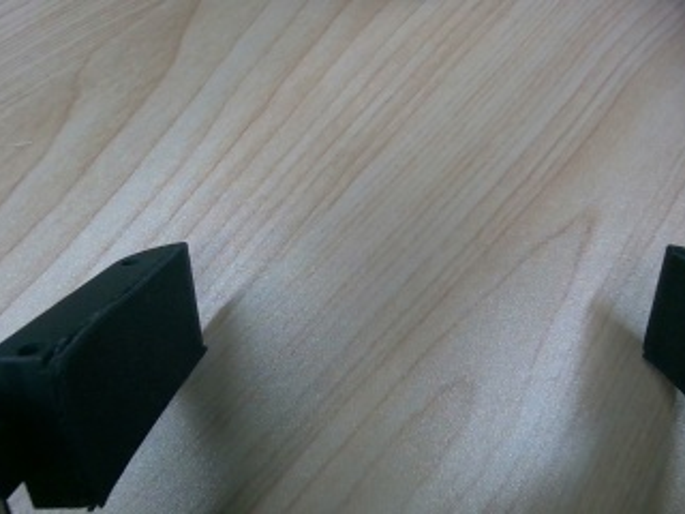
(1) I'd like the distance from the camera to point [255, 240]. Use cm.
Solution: 10.9
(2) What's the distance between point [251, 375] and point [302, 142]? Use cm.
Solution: 5.8
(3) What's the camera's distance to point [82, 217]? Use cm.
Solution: 11.5
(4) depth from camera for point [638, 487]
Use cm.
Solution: 8.1
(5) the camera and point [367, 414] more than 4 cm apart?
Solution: Yes
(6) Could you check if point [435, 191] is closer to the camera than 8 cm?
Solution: No
